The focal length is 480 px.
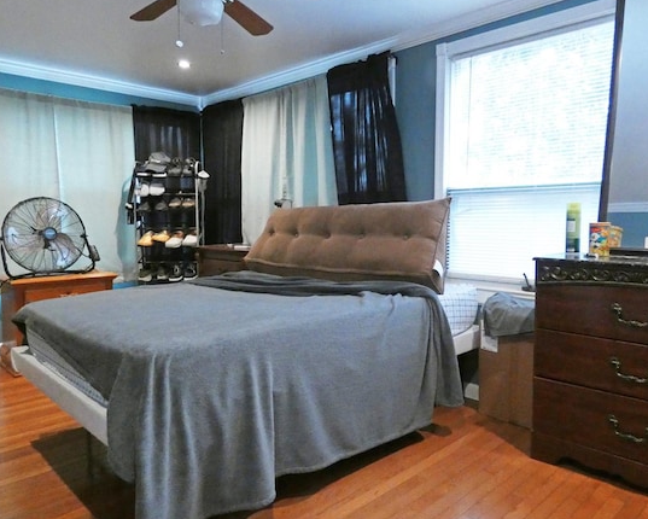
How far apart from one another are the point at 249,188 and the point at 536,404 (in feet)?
10.0

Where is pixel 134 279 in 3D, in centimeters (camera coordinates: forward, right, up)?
(446, -175, -18)

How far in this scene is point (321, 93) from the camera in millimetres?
3631

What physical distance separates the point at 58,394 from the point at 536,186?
2467 millimetres

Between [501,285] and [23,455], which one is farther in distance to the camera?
[501,285]

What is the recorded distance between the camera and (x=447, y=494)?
5.86 ft

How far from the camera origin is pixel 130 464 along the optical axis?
1.30 metres

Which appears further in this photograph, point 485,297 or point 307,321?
point 485,297

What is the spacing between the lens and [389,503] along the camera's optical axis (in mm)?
1727

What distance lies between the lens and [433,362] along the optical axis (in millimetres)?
2145

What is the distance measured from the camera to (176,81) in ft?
13.8

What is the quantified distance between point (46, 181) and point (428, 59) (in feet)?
10.2

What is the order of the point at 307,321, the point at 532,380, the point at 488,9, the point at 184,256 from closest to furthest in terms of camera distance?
the point at 307,321 → the point at 532,380 → the point at 488,9 → the point at 184,256

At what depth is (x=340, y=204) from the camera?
11.5ft

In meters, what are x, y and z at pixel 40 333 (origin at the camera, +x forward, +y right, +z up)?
(1.91, -1.11, -0.29)

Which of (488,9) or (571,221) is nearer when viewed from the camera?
(571,221)

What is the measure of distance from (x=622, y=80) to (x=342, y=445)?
82.2 inches

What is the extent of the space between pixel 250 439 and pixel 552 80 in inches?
92.3

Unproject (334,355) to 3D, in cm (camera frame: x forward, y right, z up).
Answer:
(177, 4, -35)

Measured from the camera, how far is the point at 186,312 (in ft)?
6.16

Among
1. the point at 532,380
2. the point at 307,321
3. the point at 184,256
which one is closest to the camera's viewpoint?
the point at 307,321

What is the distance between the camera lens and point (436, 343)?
7.09 feet

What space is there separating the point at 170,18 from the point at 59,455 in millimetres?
2397
